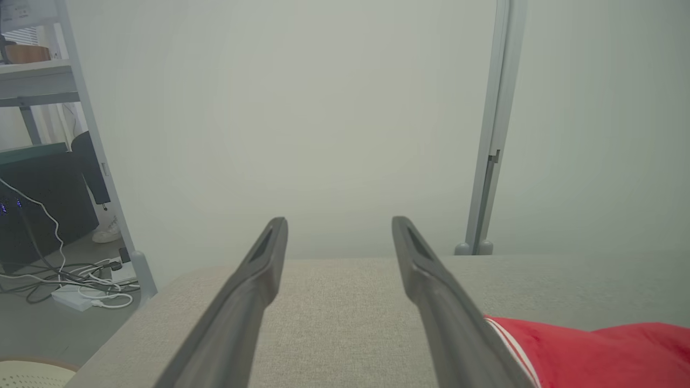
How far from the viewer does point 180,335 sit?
306 millimetres

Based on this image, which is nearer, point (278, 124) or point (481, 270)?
point (481, 270)

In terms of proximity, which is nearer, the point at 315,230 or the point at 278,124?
the point at 278,124

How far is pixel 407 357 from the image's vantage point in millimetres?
262

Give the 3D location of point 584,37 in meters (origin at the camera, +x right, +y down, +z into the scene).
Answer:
(0.557, -0.391, 0.587)

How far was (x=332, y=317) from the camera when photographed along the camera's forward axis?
0.32 metres

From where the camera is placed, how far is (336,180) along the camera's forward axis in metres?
0.69

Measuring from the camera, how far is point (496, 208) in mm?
728

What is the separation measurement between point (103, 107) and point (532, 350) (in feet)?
3.04

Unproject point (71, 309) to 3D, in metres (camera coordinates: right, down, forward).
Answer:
(-1.170, 0.448, 1.043)

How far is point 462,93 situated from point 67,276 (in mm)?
1604

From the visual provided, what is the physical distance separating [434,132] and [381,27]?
268 mm

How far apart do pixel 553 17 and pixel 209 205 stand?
0.95 m

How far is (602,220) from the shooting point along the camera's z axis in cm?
73.2

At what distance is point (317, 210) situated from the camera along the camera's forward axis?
715mm

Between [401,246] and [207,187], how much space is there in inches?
28.00

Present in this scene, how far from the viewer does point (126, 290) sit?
98.7cm

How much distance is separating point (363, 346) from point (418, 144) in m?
0.52

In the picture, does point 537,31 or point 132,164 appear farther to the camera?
point 132,164

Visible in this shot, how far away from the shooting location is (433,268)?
0.261 feet

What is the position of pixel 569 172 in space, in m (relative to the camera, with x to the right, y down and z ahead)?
(0.597, -0.085, 0.689)
